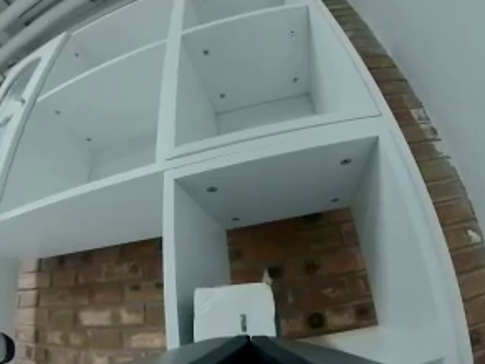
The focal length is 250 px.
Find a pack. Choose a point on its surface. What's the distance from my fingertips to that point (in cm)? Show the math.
Where the fingertips would meet: pixel (243, 327), depth ≈ 10.7 cm
Pack: pixel (232, 313), depth ≈ 21.6 cm
Forward = object depth - fingertip depth = 21.6 - 10.7 = 10.9 cm
Right of the fingertips ≈ -1.7 cm
Down from the fingertips ≈ 4.1 cm
Distance = √(forward² + right² + down²) = √(10.9² + (-1.7)² + 4.1²) = 11.8 cm
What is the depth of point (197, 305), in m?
0.22
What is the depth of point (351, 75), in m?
0.31
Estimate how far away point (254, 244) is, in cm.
55.9
